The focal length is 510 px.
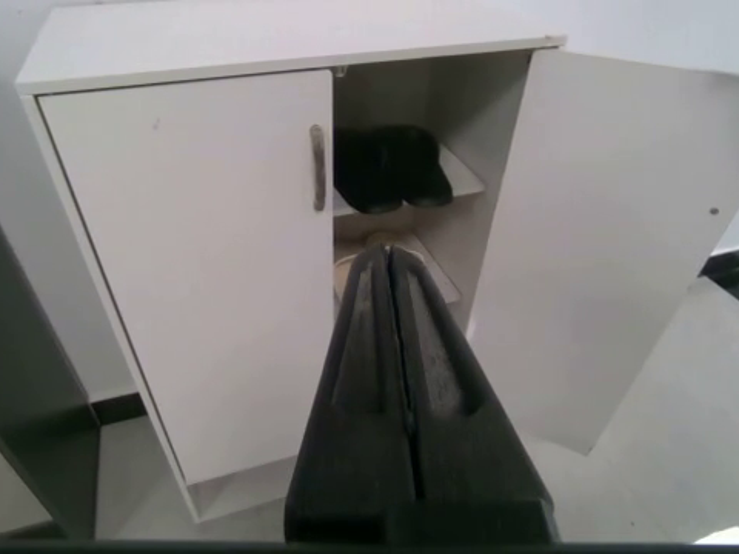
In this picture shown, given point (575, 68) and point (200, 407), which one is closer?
point (575, 68)

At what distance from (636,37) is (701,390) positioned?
787 millimetres

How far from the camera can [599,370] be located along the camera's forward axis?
2.509 ft

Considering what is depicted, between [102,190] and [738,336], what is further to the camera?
[738,336]

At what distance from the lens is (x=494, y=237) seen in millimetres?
682

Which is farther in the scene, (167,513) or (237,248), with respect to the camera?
(167,513)

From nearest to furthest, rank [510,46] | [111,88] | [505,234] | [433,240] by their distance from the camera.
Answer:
1. [111,88]
2. [510,46]
3. [505,234]
4. [433,240]

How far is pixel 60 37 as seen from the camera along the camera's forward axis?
485mm

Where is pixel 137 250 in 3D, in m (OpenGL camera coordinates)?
(-0.235, 0.027, -0.508)

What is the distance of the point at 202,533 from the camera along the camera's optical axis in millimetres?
885

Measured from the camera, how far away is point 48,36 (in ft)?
1.610

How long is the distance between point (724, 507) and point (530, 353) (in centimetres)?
59.7

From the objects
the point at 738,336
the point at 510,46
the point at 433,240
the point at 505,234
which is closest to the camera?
the point at 510,46

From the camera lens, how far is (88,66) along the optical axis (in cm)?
41.5

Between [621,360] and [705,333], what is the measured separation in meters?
0.771

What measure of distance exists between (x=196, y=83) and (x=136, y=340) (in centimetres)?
30.4

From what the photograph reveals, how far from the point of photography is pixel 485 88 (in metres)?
0.653

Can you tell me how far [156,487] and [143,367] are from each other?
467 millimetres

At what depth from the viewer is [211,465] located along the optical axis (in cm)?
78.7

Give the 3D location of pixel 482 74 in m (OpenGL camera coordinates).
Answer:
(0.141, 0.254, -0.656)

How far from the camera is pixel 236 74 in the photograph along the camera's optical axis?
436 mm

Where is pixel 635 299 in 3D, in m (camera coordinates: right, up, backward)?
(0.336, -0.029, -0.668)

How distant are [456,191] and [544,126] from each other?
153 millimetres
